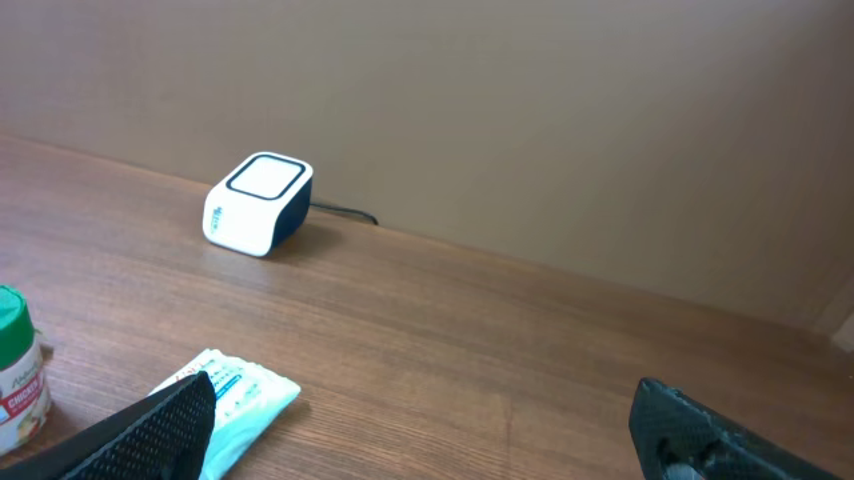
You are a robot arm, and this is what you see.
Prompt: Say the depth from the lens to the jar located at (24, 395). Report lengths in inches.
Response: 9.4

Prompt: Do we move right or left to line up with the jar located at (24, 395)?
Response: left

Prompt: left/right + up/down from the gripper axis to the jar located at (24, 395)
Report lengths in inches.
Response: left 8.8; down 4.3

